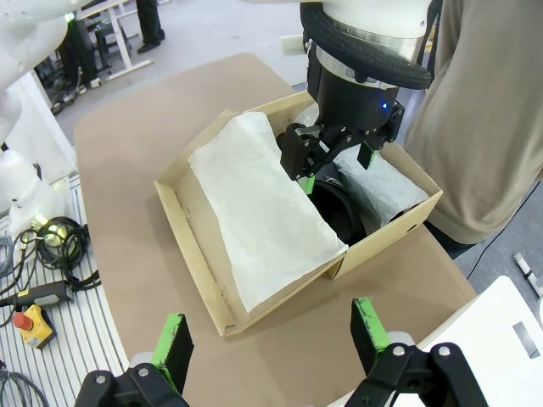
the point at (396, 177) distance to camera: 450 mm
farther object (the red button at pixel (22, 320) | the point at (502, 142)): the red button at pixel (22, 320)
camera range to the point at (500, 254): 1206 mm
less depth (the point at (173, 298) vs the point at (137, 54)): the point at (173, 298)
